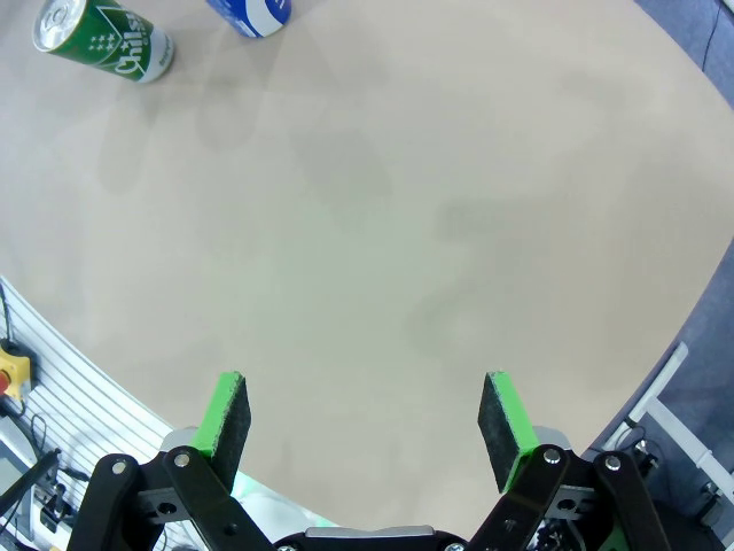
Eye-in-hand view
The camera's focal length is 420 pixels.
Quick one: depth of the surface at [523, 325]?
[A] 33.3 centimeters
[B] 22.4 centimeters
A
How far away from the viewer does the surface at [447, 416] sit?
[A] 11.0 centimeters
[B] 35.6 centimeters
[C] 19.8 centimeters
B
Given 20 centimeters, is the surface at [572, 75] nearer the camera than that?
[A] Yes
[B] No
B
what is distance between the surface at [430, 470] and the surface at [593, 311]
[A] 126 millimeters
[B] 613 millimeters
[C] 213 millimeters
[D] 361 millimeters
C
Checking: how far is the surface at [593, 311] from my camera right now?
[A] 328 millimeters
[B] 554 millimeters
A
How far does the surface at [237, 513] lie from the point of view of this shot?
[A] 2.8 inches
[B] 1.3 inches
A
